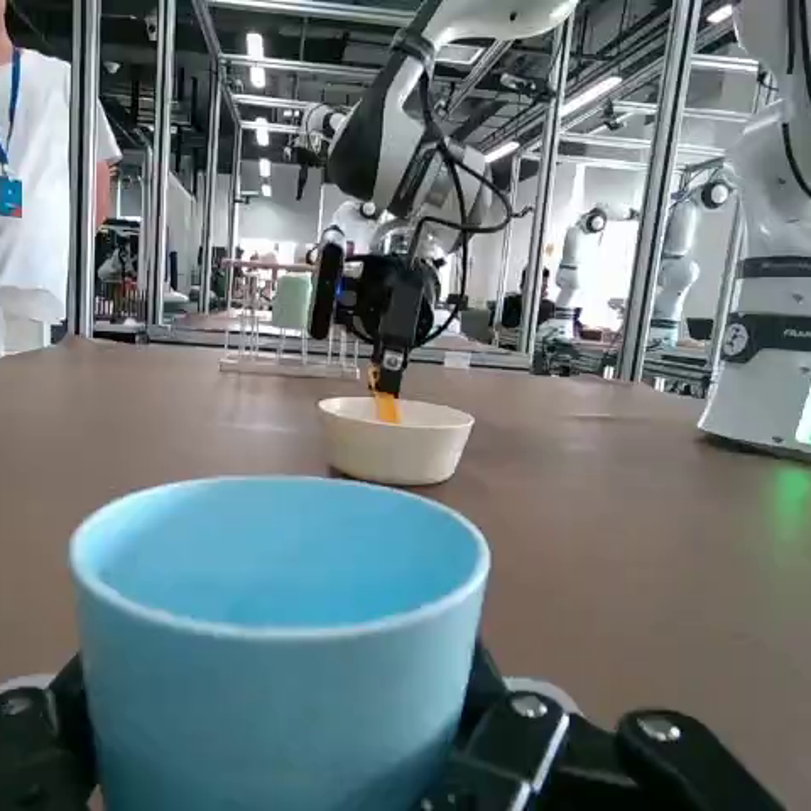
What's the distance from the claw tips to the light-blue cup at [252, 713] in centimeters?
=> 7.0 cm.
